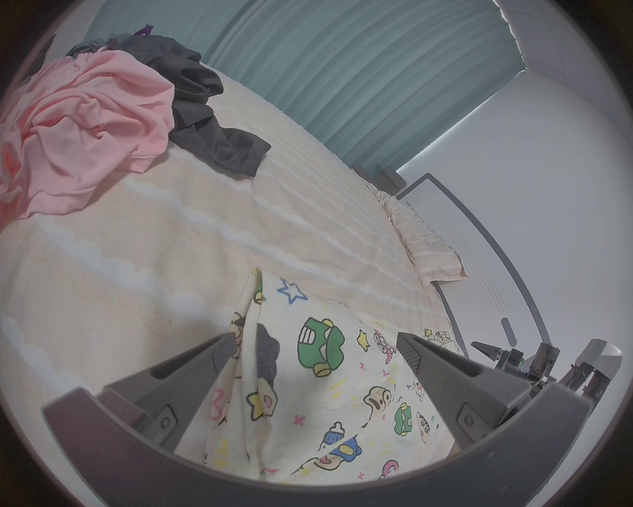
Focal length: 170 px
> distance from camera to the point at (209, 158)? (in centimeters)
18
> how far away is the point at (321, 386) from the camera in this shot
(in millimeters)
111
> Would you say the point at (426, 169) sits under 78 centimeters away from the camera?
no
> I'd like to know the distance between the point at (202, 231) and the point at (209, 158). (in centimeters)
12
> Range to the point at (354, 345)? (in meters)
0.15
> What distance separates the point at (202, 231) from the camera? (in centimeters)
13
